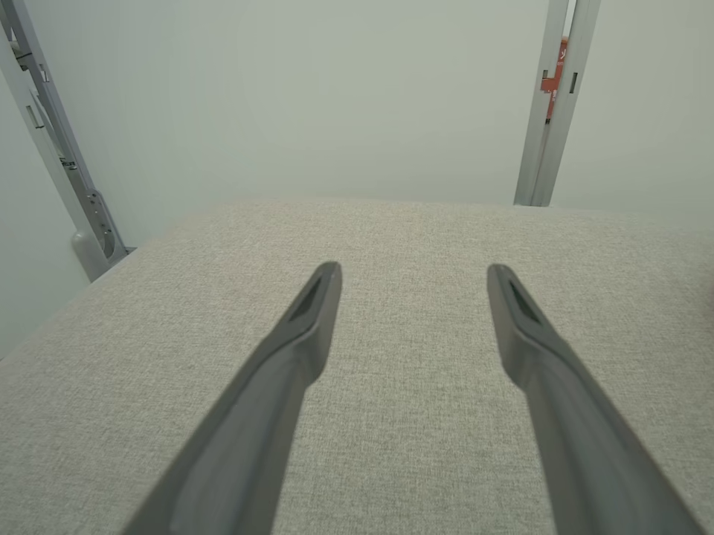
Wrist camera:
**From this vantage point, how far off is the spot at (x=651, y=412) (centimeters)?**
19.5

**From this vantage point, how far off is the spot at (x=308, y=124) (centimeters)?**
74.0

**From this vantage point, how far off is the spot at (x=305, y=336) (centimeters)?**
8.2

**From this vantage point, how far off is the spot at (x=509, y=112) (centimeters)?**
64.8

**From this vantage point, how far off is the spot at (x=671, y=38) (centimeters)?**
52.4

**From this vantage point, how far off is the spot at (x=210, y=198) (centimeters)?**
88.3

